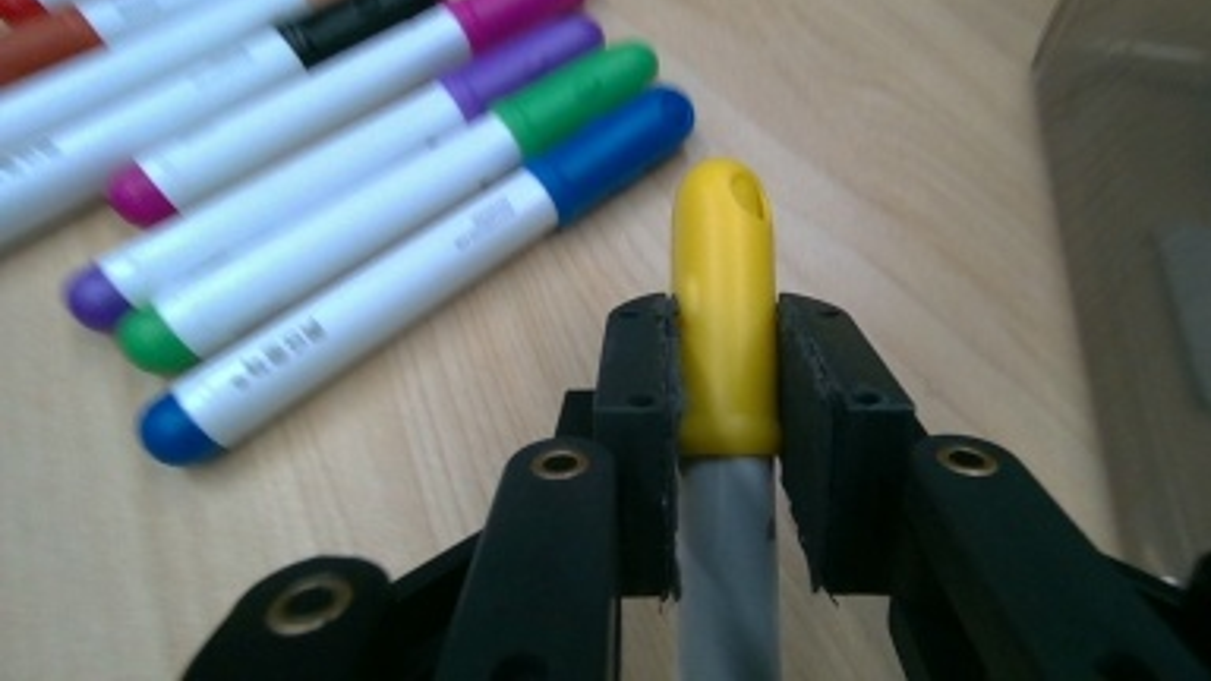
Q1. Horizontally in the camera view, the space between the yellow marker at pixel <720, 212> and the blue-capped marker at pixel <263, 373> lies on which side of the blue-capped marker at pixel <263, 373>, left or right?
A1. Right.

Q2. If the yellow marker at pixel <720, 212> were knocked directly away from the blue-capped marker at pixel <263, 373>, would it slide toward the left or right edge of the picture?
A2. Right.

